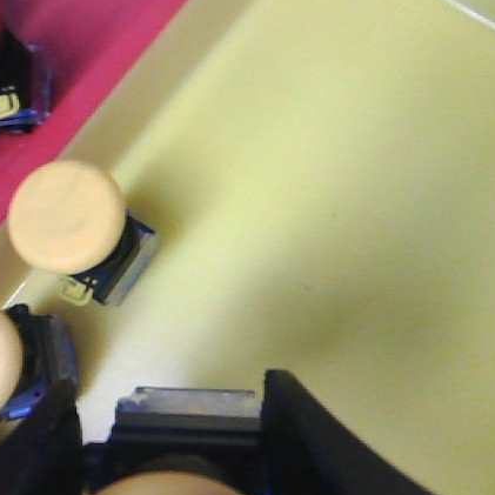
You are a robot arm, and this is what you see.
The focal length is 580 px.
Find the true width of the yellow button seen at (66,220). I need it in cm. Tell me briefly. The yellow button seen at (66,220) is roughly 3.8 centimeters across.
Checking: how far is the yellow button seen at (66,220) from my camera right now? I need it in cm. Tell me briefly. The yellow button seen at (66,220) is at a depth of 18.8 centimeters.
